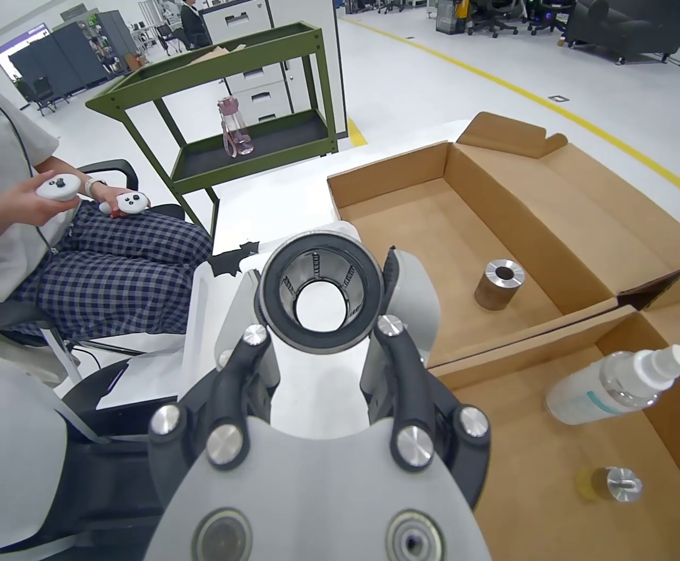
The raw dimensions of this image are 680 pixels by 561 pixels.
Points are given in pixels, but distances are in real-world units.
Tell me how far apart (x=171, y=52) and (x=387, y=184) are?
6.242 m

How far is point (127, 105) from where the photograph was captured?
0.720 m

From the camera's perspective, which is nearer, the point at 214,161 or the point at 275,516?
the point at 275,516

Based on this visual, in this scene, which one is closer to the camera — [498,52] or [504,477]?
[504,477]

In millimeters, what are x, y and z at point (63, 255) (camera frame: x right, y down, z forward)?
(-623, -34, 559)

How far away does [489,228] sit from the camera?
0.363 metres

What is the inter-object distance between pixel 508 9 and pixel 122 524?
5.187 meters

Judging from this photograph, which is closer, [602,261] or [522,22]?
[602,261]

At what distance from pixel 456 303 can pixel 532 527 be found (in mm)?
214

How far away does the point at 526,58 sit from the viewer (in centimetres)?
232.1

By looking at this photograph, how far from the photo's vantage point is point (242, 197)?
55.0 cm

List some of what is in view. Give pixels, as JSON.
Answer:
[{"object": "metal sleeve", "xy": [322, 248]}]

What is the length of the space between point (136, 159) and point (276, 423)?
2.936 meters

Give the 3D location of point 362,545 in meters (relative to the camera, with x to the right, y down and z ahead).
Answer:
(0.006, 0.050, 0.043)

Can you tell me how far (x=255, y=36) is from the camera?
90.1 centimetres

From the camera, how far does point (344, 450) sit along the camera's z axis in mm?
57

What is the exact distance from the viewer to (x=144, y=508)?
484 millimetres

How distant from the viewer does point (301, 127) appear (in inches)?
43.70
